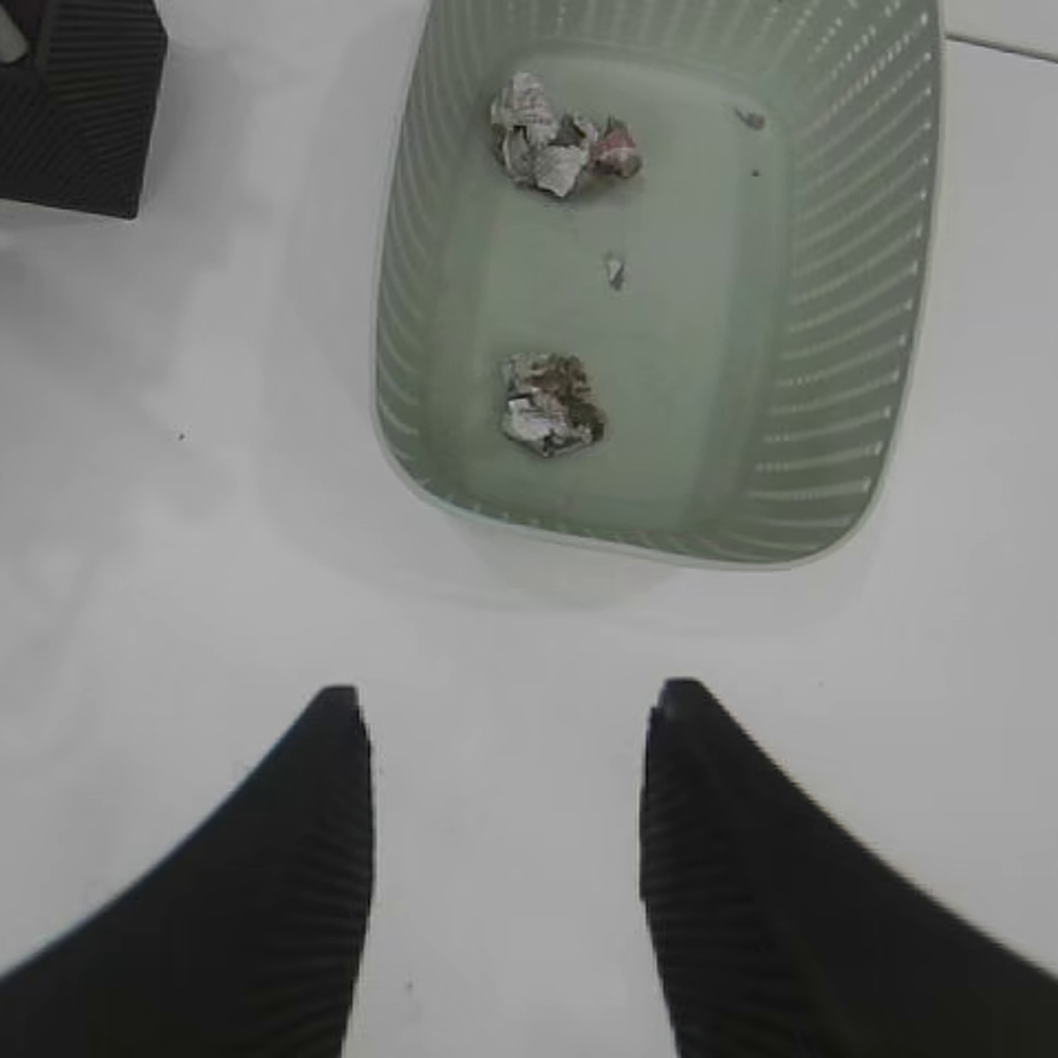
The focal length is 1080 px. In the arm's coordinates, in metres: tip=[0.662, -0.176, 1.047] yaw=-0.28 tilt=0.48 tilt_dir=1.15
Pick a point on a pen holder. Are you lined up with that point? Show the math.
Pen holder: at (27, 100)
Going straight down, the gripper lands at: (435, 596)
Offset right in the image ≈ -0.114 m
Offset up in the image ≈ 0.142 m
Image right, in the arm's axes = (cos(yaw), sin(yaw)) = (cos(-0.28), sin(-0.28)) = (0.961, -0.276)
Image up, in the arm's axes = (-sin(yaw), cos(yaw)) = (0.276, 0.961)
Move = offset right × image right + offset up × image up = -0.114 × (0.961, -0.276) + 0.142 × (0.276, 0.961) = (-0.070, 0.168) m
New position = tip + move = (0.662, -0.176) + (-0.070, 0.168) = (0.592, -0.008) m
Length of the move = √((-0.070)² + 0.168²) = 0.182 m
Lined up (within 0.02 m)? 0.182 ≥ 0.02, so no
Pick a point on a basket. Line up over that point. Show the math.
Basket: at (862, 331)
Going straight down, the gripper lands at: (435, 596)
Offset right in the image ≈ 0.136 m
Offset up in the image ≈ 0.086 m
Image right, in the arm's axes = (cos(yaw), sin(yaw)) = (cos(-0.28), sin(-0.28)) = (0.961, -0.276)
Image up, in the arm's axes = (-sin(yaw), cos(yaw)) = (0.276, 0.961)
Move = offset right × image right + offset up × image up = 0.136 × (0.961, -0.276) + 0.086 × (0.276, 0.961) = (0.154, 0.045) m
New position = tip + move = (0.662, -0.176) + (0.154, 0.045) = (0.816, -0.131) m
Length of the move = √(0.154² + 0.045²) = 0.160 m
Lined up to begin with (within 0.02 m)? 0.160 ≥ 0.02, so no
